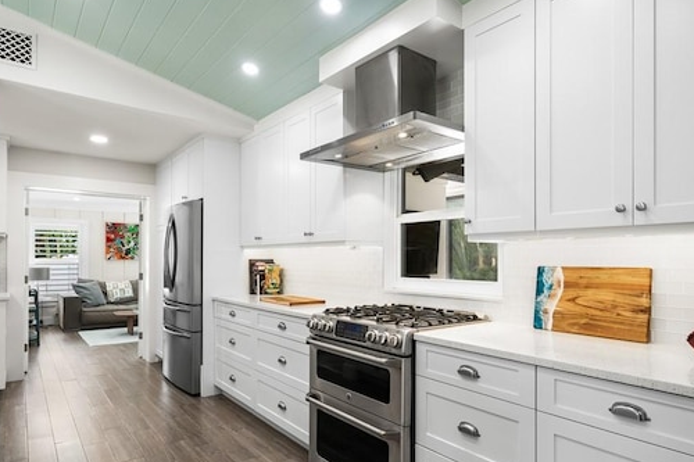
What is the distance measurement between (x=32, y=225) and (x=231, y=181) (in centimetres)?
608

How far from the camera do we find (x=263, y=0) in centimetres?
251

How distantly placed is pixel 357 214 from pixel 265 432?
1742 millimetres

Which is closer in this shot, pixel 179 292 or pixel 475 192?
pixel 475 192

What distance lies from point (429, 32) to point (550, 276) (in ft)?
4.49

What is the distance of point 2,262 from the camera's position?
4.21 m

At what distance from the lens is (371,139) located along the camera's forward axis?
2.40 m

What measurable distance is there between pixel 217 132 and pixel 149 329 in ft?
8.75

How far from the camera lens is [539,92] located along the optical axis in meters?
1.98

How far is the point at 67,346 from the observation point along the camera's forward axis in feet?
19.2

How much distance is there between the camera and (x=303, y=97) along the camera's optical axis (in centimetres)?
343

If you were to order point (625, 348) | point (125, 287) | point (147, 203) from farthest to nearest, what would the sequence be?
point (125, 287), point (147, 203), point (625, 348)

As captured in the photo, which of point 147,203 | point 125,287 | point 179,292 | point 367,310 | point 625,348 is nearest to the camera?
point 625,348

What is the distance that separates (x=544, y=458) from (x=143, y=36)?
3.34 m

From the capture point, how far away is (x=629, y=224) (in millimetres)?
1701

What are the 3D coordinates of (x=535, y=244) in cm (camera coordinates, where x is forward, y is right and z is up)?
(232, 97, -8)

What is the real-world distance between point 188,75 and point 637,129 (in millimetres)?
3044

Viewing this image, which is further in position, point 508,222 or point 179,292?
point 179,292

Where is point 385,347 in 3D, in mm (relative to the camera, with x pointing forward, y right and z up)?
(2083, 180, -565)

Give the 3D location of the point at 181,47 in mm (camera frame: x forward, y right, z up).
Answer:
(3078, -1174, 1283)

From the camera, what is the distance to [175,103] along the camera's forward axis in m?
3.63

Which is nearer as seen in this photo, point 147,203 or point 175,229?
point 175,229

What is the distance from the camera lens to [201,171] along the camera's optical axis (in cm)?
409
